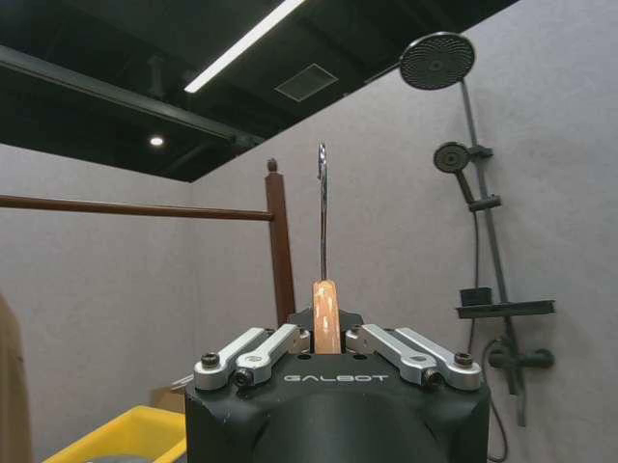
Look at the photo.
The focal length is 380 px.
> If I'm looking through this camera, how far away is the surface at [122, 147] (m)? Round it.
about 5.9 metres
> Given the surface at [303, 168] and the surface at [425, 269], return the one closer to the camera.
the surface at [425, 269]
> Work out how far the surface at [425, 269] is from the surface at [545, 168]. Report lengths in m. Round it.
about 0.5 metres
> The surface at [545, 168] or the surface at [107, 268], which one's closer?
the surface at [545, 168]
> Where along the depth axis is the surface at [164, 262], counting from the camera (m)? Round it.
about 2.6 metres
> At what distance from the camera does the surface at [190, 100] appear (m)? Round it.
about 4.8 metres
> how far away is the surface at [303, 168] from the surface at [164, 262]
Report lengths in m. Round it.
about 1.2 metres
